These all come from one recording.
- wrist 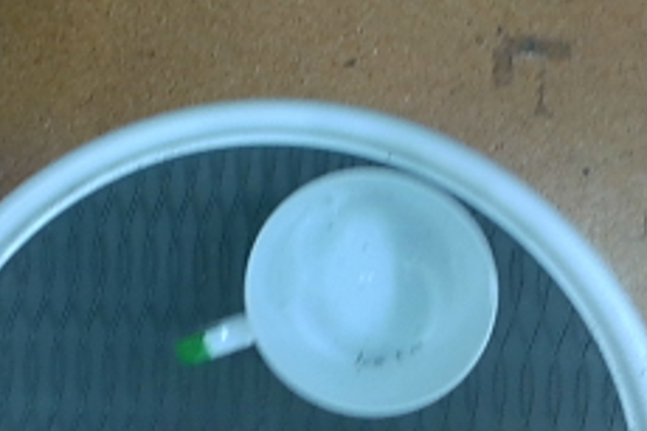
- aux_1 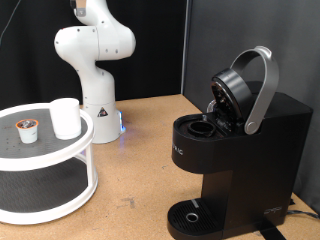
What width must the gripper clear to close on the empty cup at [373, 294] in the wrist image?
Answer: About 7.2 centimeters across.
